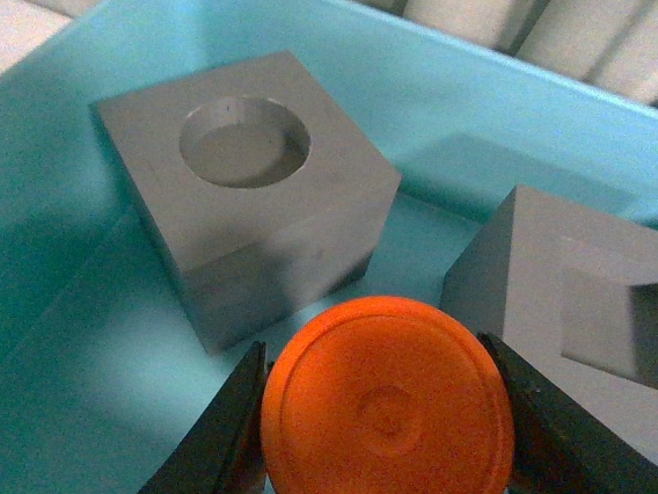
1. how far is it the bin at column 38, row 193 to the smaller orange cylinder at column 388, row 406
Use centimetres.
roughly 16.7 cm
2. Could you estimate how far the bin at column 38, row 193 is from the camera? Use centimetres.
roughly 18.0 cm
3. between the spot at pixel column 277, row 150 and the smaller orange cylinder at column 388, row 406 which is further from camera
the spot at pixel column 277, row 150
